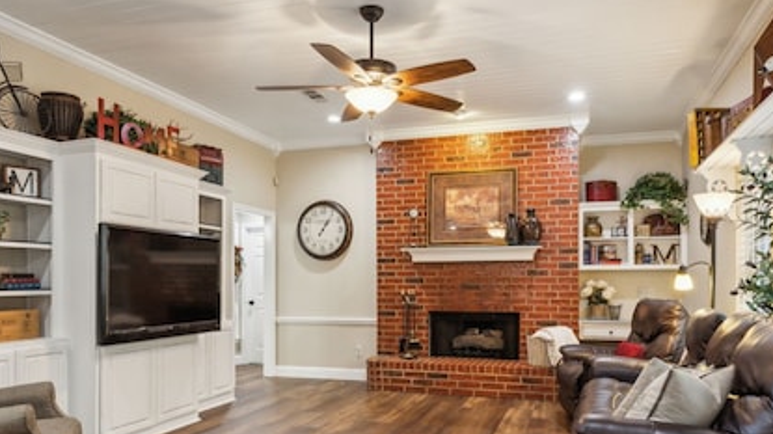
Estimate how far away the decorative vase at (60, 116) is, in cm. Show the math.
Edge pixels: (60, 91), (60, 141)
True size ≈ 32.8 cm
Size in pixels = 141 - 91 = 50 px
Focal length ≈ 600 px
Distance = focal length · true size / size in pixels = 600 · 32.8 / 50 = 393.6 cm
